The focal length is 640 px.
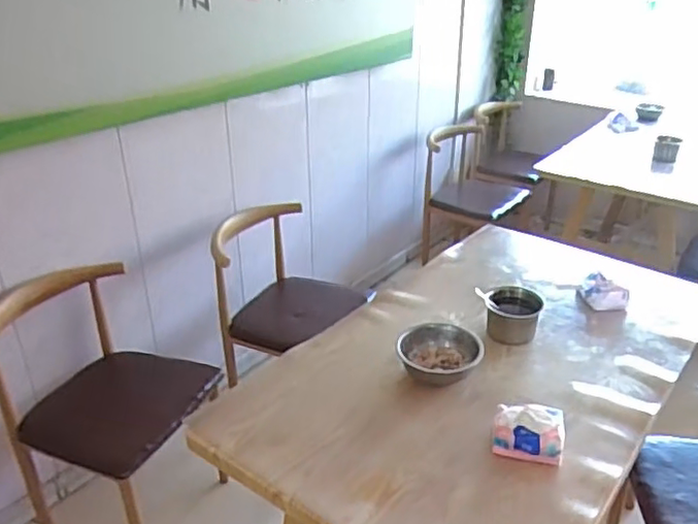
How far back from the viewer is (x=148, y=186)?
207.1cm

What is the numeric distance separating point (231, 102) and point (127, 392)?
105.7cm

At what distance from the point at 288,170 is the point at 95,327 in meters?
0.99

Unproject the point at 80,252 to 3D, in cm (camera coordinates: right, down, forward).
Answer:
(-77.3, -2.8, 191.0)

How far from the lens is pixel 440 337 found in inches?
53.19

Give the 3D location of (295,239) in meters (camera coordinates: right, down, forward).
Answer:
(-0.222, -0.093, 2.701)

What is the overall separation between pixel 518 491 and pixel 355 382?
40.7 cm

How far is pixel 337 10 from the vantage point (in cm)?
256.6

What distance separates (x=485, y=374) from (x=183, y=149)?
1.32 m

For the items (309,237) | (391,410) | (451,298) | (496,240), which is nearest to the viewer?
(391,410)

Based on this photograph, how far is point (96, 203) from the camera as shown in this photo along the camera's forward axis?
193.9 centimetres

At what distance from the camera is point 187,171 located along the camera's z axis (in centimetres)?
217.3

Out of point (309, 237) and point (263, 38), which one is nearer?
point (263, 38)

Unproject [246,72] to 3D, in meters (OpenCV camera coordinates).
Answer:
(-0.358, -0.668, 2.285)

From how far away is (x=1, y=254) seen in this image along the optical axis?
175.5 cm

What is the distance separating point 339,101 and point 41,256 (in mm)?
1442

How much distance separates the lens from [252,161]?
7.825 ft

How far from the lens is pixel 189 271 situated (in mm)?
2249

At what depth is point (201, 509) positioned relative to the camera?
1.84 meters

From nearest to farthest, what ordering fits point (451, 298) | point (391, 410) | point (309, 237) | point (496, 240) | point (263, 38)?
1. point (391, 410)
2. point (451, 298)
3. point (496, 240)
4. point (263, 38)
5. point (309, 237)

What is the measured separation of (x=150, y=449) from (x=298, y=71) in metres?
1.56

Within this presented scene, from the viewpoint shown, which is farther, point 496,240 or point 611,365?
point 496,240
